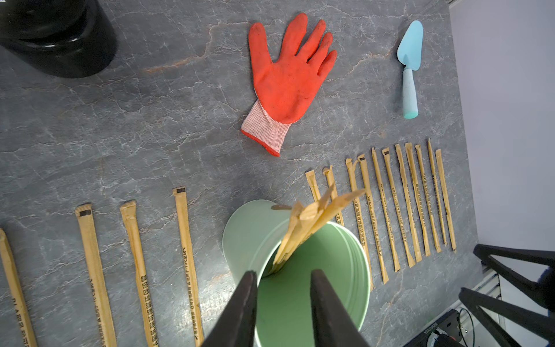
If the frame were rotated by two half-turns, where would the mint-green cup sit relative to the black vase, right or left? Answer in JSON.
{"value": "right"}
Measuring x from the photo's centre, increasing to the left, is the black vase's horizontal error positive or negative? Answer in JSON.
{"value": "positive"}
